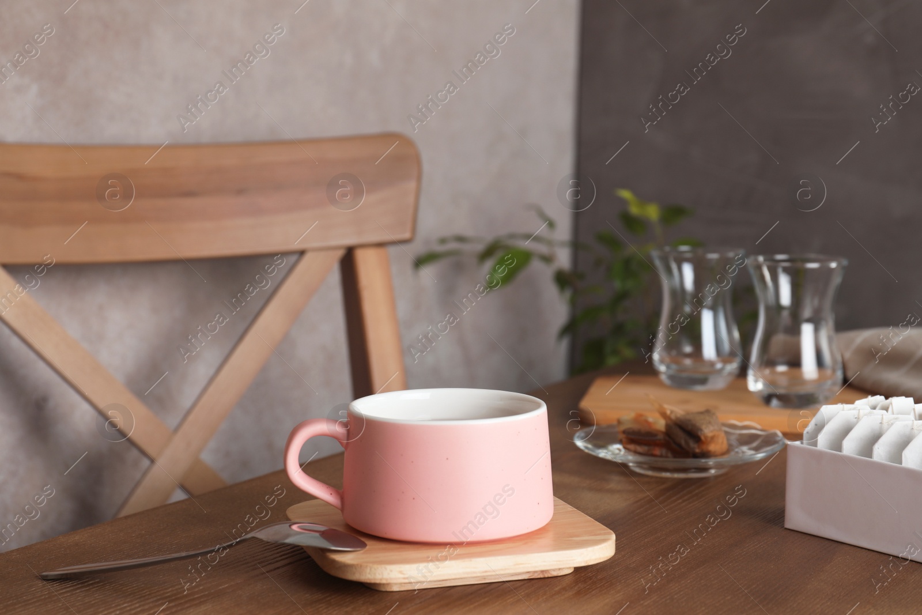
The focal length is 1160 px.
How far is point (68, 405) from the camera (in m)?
0.99
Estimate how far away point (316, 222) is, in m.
0.94
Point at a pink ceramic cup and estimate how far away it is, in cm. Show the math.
Position in the image: (438, 464)
Opposite edges: (285, 460), (548, 467)
Apparent size = sqrt((548 - 285)**2 + (467 - 460)**2) = 263 px
Real size ~ 12.4 cm
Depth = focal length * real size / apparent size = 1160 * 12.4 / 263 = 54.7 cm
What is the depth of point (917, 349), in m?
0.92
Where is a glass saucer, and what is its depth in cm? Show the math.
Position in the image: (737, 450)
Opposite edges: (581, 448), (783, 446)
Apparent size = sqrt((783 - 581)**2 + (448 - 446)**2) = 202 px
Real size ~ 12.6 cm
Depth = focal length * real size / apparent size = 1160 * 12.6 / 202 = 72.4 cm
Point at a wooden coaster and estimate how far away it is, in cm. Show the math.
Position in the image: (463, 559)
Opposite edges: (311, 556), (612, 550)
Apparent size = sqrt((612 - 311)**2 + (556 - 550)**2) = 301 px
Real size ~ 14.0 cm
Depth = focal length * real size / apparent size = 1160 * 14.0 / 301 = 54.0 cm
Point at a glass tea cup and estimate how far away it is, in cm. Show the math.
Position in the image: (796, 330)
Opposite edges: (794, 406), (796, 255)
Apparent size = sqrt((796 - 794)**2 + (406 - 255)**2) = 151 px
Real size ~ 11.4 cm
Depth = focal length * real size / apparent size = 1160 * 11.4 / 151 = 87.6 cm
